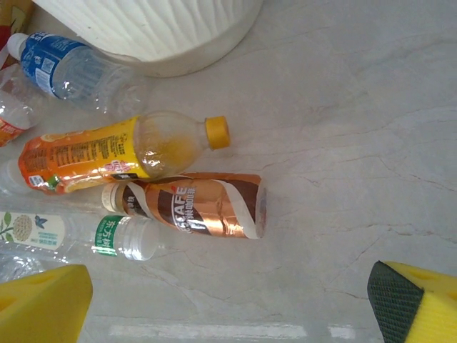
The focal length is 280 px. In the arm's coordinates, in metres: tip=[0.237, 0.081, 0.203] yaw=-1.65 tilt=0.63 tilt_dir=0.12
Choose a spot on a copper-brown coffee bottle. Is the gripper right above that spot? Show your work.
Copper-brown coffee bottle: at (193, 207)
Spot straight below the gripper: (254, 241)
Error right in the picture: about -0.050 m
Error up in the picture: about 0.028 m
Picture right, in the arm's axes = (cos(yaw), sin(yaw)) = (cos(-1.65), sin(-1.65)) = (-0.079, -0.997)
Picture up, in the arm's axes = (-sin(yaw), cos(yaw)) = (0.997, -0.079)
Move = error right * picture right + error up * picture up = -0.050 * (-0.079, -0.997) + 0.028 * (0.997, -0.079) = (0.032, 0.048) m
New position = tip + move = (0.237, 0.081) + (0.032, 0.048) = (0.269, 0.129) m
Length of the move = sqrt(0.032^2 + 0.048^2) = 0.058 m
Lined up (within 0.02 m)? 0.058 >= 0.02, so no
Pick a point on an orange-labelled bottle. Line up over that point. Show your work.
Orange-labelled bottle: at (107, 154)
Spot straight below the gripper: (254, 241)
Error right in the picture: about -0.132 m
Error up in the picture: about 0.078 m
Picture right, in the arm's axes = (cos(yaw), sin(yaw)) = (cos(-1.65), sin(-1.65)) = (-0.079, -0.997)
Picture up, in the arm's axes = (-sin(yaw), cos(yaw)) = (0.997, -0.079)
Move = error right * picture right + error up * picture up = -0.132 * (-0.079, -0.997) + 0.078 * (0.997, -0.079) = (0.088, 0.125) m
New position = tip + move = (0.237, 0.081) + (0.088, 0.125) = (0.325, 0.206) m
Length of the move = sqrt(0.088^2 + 0.125^2) = 0.153 m
Lined up already (within 0.02 m)? 0.153 >= 0.02, so no
